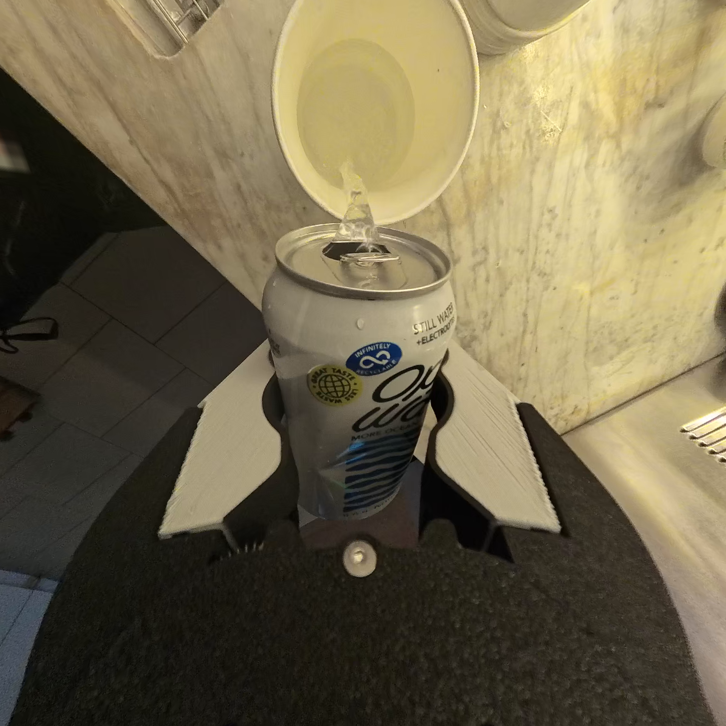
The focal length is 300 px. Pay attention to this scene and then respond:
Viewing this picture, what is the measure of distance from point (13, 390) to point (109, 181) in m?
1.359

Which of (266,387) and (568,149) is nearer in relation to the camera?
(266,387)

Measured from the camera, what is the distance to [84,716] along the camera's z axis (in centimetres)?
3.7

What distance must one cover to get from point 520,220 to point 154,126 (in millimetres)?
293

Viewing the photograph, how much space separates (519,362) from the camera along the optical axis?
0.378 m

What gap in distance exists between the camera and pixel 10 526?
5.541 ft

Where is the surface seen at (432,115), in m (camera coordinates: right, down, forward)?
(0.035, -0.124, 0.152)

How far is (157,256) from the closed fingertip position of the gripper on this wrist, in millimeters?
1138

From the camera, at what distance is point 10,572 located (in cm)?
193.4

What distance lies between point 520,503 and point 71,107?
1.036ft

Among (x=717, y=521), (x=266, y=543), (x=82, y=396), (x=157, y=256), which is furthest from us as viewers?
(x=82, y=396)

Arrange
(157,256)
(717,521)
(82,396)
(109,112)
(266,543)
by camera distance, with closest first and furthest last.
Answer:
1. (266,543)
2. (109,112)
3. (717,521)
4. (157,256)
5. (82,396)

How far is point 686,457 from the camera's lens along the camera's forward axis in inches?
14.79

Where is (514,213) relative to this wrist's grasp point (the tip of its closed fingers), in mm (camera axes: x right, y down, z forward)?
(136, -119, 120)

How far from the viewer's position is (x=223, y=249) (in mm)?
253

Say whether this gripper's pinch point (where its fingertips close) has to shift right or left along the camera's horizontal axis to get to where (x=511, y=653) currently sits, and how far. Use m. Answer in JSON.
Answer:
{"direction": "right", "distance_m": 0.020}

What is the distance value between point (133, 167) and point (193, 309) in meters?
1.028

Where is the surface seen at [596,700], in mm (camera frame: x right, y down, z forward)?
(29, 42, 38)

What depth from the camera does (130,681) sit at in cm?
3.9

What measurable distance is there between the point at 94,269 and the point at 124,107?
3.588 ft

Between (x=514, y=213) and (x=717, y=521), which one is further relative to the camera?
(x=717, y=521)

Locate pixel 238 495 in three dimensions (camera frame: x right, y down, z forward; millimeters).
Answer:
(-27, 28, 65)

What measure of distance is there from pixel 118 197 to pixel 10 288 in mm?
167

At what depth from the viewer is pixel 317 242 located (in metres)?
0.102

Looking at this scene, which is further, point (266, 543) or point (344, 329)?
point (344, 329)

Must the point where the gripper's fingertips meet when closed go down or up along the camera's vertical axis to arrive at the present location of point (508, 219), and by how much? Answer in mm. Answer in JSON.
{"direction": "up", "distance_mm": 115}

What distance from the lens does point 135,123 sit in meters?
0.201
